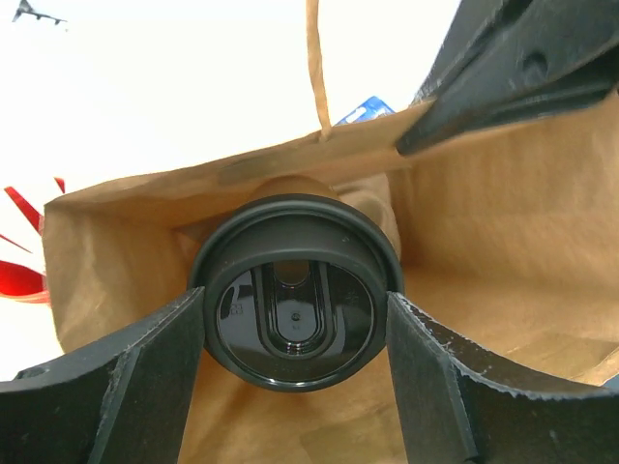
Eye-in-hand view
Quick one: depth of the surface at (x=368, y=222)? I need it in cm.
Depth: 14.2 centimetres.
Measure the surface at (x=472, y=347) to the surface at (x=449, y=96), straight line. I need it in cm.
About 8.8 centimetres.
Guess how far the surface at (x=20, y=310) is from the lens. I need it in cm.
42.5 centimetres, roughly.
